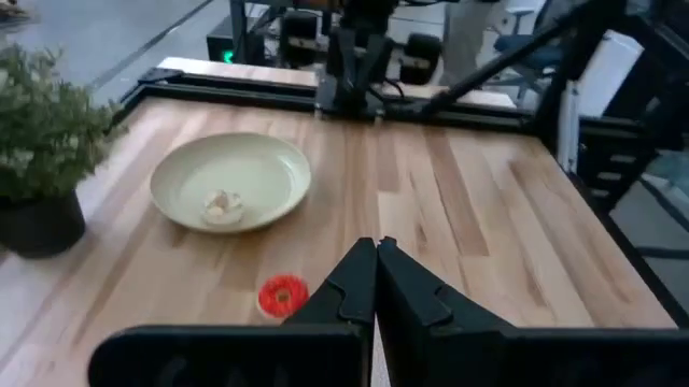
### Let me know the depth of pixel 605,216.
53 cm

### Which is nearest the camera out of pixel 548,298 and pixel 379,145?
pixel 548,298

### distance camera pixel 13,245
33 cm

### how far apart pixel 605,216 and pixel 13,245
74 cm

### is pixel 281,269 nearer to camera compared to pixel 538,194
yes

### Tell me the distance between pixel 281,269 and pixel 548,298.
31 cm

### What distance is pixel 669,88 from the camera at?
67 cm

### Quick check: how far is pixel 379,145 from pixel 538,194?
27 cm

